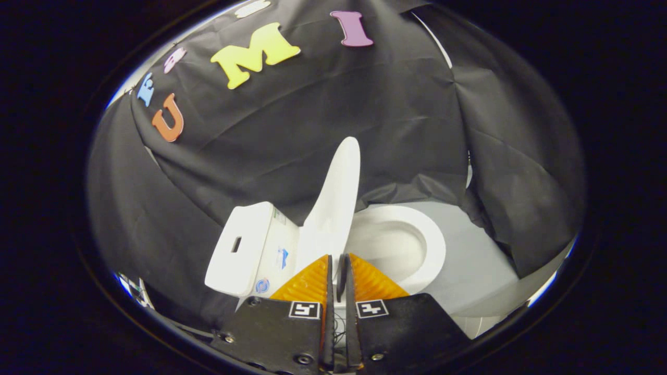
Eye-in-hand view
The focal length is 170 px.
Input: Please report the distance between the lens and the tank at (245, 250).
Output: Around 15.0 inches
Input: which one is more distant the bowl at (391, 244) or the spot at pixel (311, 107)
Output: The spot at pixel (311, 107)
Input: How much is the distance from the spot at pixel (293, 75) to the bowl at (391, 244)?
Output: Around 36.9 inches
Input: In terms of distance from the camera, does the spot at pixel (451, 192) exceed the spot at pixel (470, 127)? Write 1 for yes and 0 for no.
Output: 1
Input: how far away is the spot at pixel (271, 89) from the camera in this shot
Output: Around 23.9 inches
